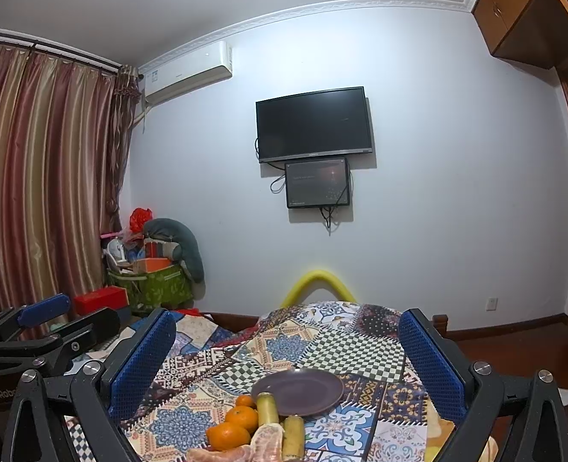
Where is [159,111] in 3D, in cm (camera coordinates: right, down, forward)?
(-110.3, -106.0, 199.3)

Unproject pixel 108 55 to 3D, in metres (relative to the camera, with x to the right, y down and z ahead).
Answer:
(-1.577, -1.592, 1.587)

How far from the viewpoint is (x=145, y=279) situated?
1597 millimetres

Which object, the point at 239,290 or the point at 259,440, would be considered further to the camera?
the point at 239,290

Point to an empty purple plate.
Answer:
(298, 388)

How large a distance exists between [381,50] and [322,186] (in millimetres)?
1072

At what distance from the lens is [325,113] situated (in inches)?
59.90

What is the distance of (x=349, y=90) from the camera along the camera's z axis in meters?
1.460

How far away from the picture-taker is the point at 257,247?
5.965 feet

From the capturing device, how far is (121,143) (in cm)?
194.0

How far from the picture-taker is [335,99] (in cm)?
149.2

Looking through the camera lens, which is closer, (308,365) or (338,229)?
(308,365)

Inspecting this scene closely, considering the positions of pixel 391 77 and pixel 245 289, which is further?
pixel 245 289

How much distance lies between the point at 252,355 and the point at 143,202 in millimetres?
1943

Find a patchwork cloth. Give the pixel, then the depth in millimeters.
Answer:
(384, 451), 293 millimeters

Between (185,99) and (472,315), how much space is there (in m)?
2.744

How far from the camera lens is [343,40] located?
1478 mm

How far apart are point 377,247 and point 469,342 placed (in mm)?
991

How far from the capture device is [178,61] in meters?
1.754
